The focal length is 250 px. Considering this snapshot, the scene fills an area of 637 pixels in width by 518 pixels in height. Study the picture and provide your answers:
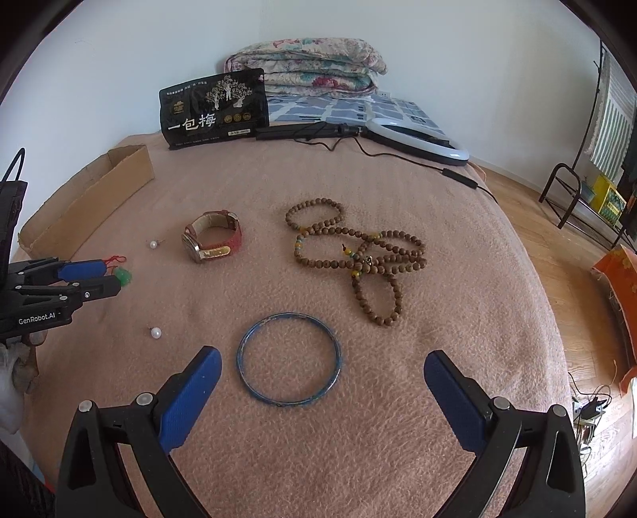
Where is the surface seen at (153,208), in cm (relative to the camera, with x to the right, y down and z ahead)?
(-22.8, -9.3, 26.8)

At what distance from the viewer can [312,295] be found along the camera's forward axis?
0.193 m

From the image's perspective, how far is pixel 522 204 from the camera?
1.088 m

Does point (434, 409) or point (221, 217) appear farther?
point (221, 217)

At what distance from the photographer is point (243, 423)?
128 millimetres

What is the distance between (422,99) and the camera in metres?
1.168

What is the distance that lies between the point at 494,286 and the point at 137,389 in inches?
13.17

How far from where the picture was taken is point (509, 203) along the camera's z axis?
1.054 metres

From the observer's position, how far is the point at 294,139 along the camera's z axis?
16.90 inches

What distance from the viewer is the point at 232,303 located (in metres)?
0.185

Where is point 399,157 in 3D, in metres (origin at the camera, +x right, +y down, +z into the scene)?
(0.146, -0.219, 0.396)

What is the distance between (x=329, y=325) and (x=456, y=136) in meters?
1.762

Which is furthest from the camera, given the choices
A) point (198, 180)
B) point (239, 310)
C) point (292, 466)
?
point (198, 180)

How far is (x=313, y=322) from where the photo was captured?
178 mm

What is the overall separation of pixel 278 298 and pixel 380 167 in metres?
0.286

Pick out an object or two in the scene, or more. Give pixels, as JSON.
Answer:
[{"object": "wooden bead strand", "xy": [358, 255]}, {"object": "blue bangle", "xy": [290, 360]}, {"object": "watch", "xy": [213, 239]}]

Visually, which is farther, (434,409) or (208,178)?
(208,178)

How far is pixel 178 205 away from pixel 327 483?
33.0 cm
